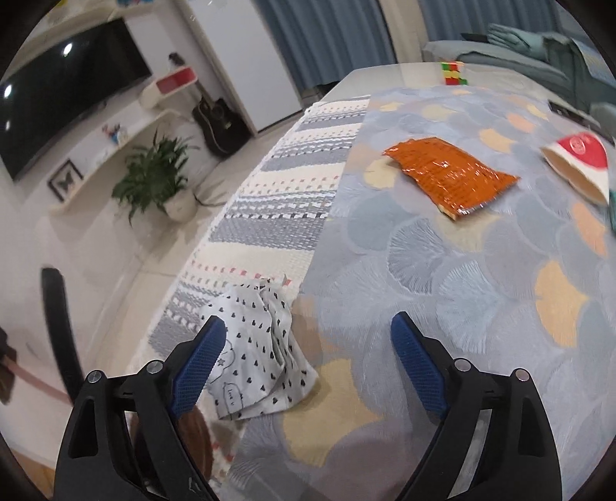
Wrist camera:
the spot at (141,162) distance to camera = 36.2 inches
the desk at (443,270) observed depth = 5.0 inches
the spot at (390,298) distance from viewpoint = 5.1 inches
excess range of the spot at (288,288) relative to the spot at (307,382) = 2.3 inches
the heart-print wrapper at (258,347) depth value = 4.9 inches
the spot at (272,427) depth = 4.0 inches
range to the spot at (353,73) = 25.2 inches
